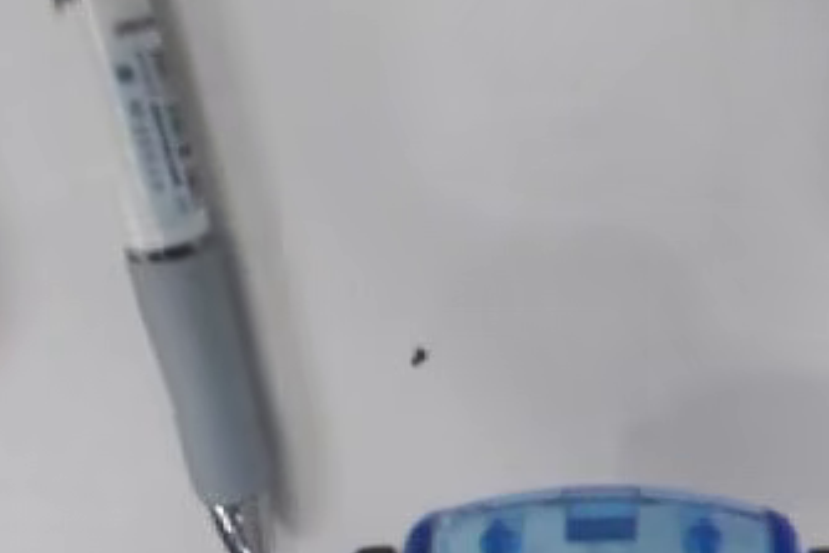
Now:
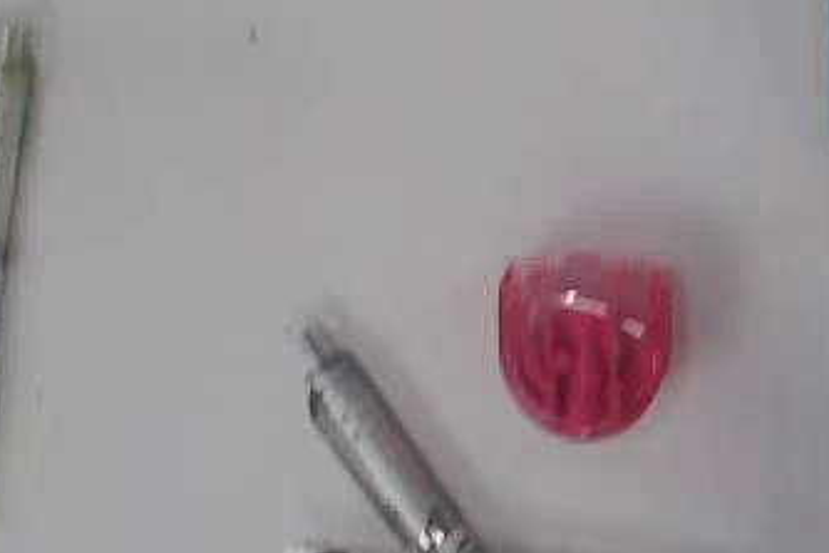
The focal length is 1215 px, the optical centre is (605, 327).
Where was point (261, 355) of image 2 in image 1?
out of view
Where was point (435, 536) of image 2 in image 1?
out of view
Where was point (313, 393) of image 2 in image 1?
out of view
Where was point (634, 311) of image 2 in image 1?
out of view
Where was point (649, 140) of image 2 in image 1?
out of view
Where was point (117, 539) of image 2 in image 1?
out of view
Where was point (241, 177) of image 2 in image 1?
out of view
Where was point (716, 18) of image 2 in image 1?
out of view
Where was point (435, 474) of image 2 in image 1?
out of view
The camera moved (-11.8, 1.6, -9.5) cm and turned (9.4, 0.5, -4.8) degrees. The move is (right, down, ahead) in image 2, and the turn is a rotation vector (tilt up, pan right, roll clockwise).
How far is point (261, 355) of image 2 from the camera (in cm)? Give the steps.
In image 1: out of view, so can't triangulate
Depth ≈ 29.1 cm
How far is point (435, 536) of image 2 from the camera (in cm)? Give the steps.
In image 1: out of view, so can't triangulate
Depth ≈ 28.4 cm
